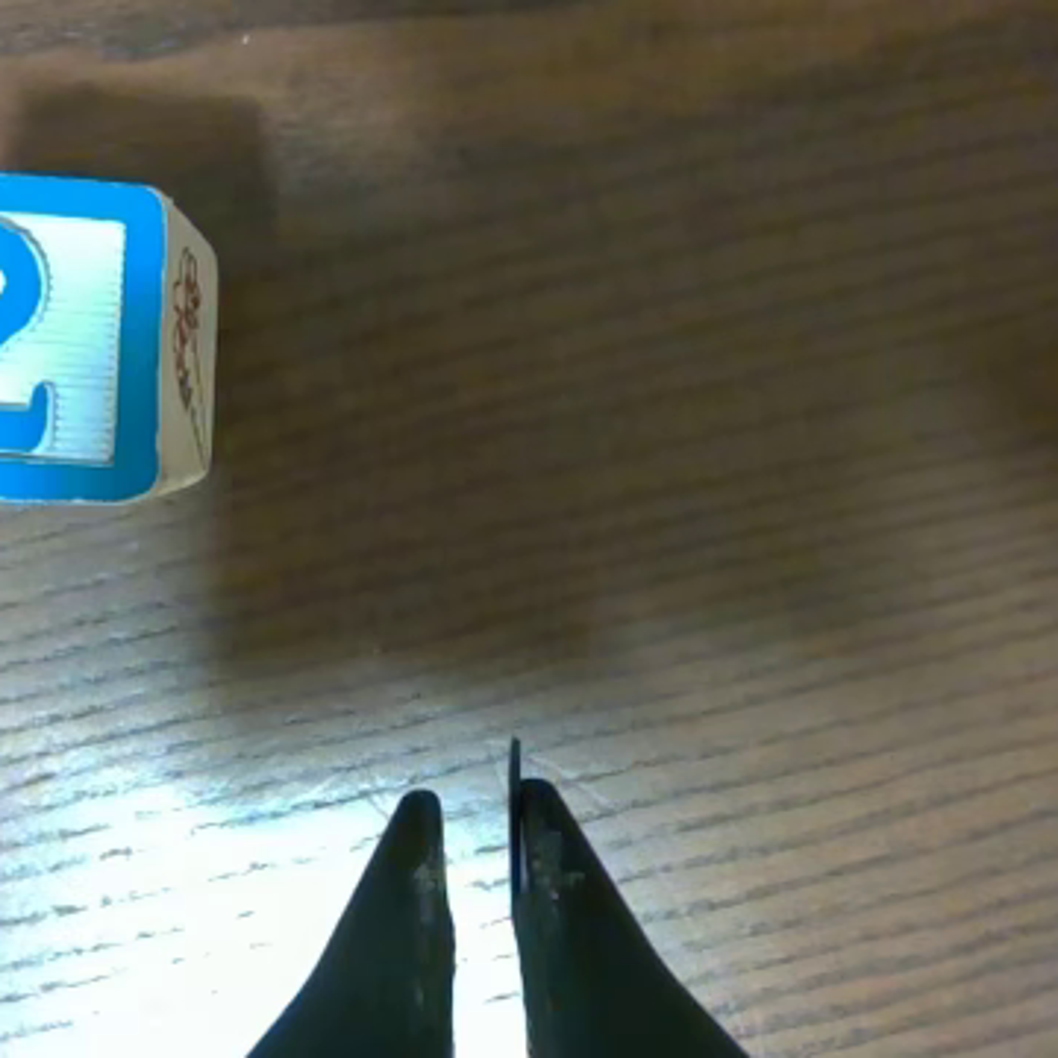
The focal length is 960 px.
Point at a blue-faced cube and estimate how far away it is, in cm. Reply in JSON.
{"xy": [27, 283], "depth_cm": 8.7}
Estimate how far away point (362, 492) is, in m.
0.12
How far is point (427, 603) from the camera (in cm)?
12.3
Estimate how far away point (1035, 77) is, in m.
0.12
